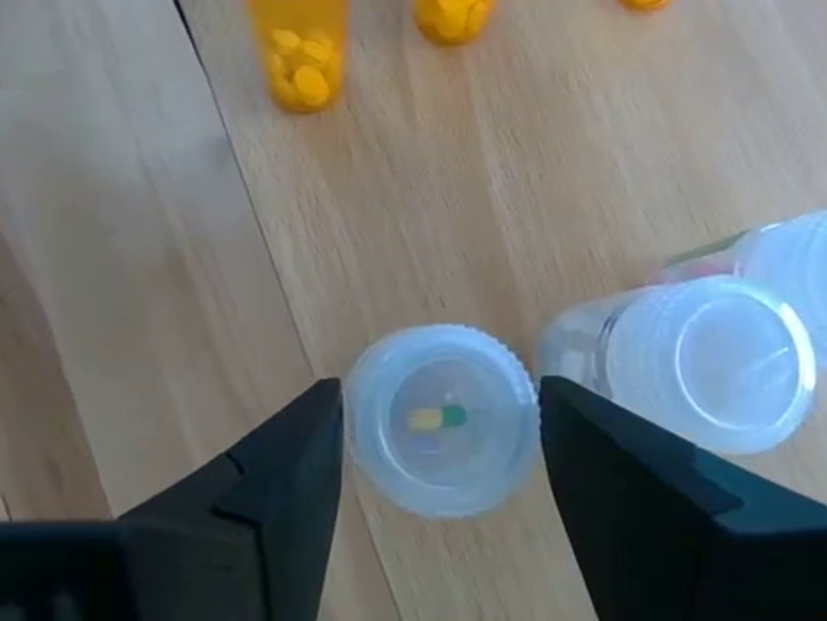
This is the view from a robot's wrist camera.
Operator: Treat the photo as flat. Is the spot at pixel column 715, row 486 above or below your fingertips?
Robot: below
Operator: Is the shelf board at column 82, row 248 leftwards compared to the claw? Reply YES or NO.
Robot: YES
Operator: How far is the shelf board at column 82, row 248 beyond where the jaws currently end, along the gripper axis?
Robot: roughly 0.18m
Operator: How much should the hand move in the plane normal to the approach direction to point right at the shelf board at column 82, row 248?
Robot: 0.17m to the left and 0.02m down
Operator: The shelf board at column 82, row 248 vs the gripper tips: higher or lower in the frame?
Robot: higher
